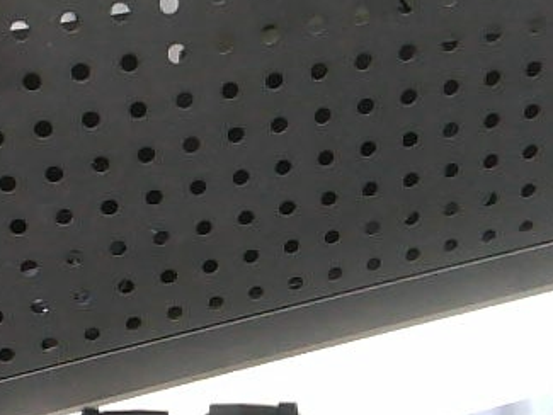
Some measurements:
camera distance the surface at (513, 160) minus the surface at (11, 218) (inches): 2.1
the surface at (380, 55) z-depth (inches): 11.9
the surface at (468, 204) depth from viewpoint (inches): 13.2
spatial distance the surface at (468, 204) to the surface at (380, 55) (inches): 2.9
